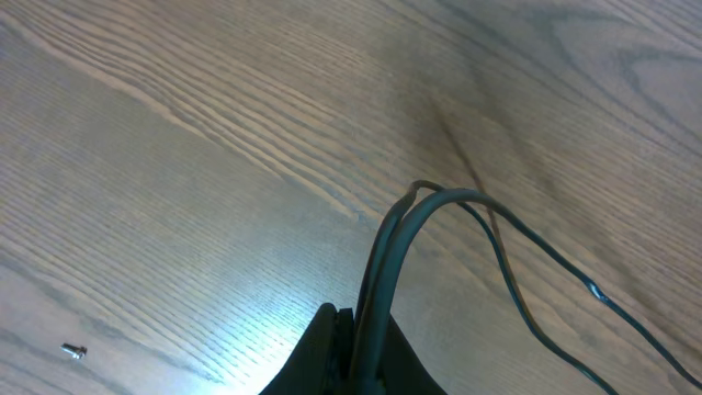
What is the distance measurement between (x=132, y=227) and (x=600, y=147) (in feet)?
1.437

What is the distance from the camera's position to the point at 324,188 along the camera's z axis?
327mm

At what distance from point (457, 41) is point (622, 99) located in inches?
6.37

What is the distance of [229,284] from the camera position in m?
0.321

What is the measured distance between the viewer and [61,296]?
12.73 inches

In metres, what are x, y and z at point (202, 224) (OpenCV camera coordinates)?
(-0.139, 0.024, 0.326)

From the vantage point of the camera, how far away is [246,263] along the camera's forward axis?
1.057ft

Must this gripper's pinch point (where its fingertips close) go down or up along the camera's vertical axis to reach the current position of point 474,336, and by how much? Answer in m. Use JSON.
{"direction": "down", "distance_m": 0.088}

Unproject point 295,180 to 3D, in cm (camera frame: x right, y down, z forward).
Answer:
(-5.4, -1.6, 32.8)

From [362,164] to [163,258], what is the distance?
0.201m

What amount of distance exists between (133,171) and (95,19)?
160 mm

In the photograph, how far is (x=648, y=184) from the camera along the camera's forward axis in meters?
0.320

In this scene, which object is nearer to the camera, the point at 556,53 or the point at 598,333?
the point at 598,333

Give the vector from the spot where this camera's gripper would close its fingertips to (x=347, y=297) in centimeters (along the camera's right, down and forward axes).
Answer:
(-0.5, 5.5, 22.2)

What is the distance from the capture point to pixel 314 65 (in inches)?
13.31

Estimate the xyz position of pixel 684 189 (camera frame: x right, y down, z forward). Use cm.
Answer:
(29.9, -0.8, 31.9)

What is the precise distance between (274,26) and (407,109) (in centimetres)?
15.1

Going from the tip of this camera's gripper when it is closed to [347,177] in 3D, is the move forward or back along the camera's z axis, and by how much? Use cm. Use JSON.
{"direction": "forward", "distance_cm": 23.2}

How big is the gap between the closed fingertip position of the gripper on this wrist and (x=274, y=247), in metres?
0.239

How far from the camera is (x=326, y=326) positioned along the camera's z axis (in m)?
0.078

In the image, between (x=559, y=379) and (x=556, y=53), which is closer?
(x=559, y=379)

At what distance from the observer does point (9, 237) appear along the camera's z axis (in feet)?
1.081

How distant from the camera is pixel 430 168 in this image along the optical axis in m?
0.326

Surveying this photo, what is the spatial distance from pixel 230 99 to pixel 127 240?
0.162m
